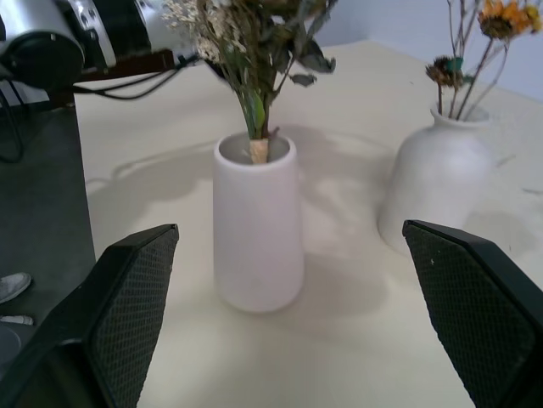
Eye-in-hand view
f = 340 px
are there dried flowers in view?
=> Yes, there are dried flowers in view.
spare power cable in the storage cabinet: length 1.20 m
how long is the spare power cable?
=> 1.20 m
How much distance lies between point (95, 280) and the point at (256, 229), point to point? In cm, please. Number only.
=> 16.6
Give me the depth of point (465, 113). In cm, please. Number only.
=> 28.0
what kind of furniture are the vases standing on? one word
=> Table
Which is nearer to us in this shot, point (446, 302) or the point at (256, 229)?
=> point (446, 302)
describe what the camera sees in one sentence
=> Two white vases holding dried stems and flowers stand on a pale surface between two black gripper fingers, with part of a robot arm at the top left.
